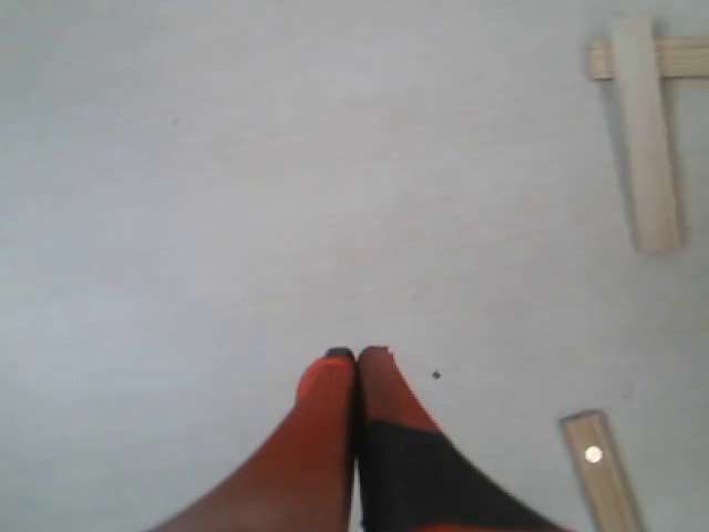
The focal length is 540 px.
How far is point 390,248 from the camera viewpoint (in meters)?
0.27

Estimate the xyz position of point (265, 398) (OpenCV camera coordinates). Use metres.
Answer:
(-0.043, 0.076, 0.267)

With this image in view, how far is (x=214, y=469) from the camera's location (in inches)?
10.53

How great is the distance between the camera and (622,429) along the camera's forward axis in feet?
0.85

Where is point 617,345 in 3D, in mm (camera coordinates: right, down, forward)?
(126, 49, 261)

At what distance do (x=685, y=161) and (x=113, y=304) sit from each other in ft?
0.93

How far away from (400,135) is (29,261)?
0.19 meters

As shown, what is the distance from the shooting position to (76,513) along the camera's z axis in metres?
0.27

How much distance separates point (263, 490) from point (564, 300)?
0.23 meters

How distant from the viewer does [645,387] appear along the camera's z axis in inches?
10.26

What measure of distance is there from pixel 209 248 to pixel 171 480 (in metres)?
0.11

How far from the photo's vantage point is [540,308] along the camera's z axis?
0.862 feet

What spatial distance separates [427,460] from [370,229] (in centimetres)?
19.4

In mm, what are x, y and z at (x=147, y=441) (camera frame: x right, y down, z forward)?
(-100, 98, 269)

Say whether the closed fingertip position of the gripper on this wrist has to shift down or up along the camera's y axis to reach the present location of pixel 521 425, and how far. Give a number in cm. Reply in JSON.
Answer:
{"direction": "down", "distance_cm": 5.6}

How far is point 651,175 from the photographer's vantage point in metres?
0.26

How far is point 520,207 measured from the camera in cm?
26.4

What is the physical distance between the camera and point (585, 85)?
0.864 feet

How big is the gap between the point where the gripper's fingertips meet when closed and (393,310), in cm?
14.7

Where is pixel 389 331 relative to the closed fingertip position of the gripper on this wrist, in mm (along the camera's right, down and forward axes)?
(16, 12, 146)

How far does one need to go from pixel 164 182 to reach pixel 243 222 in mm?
44

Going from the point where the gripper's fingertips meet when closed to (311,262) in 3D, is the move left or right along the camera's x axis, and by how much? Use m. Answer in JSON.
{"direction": "left", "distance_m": 0.022}
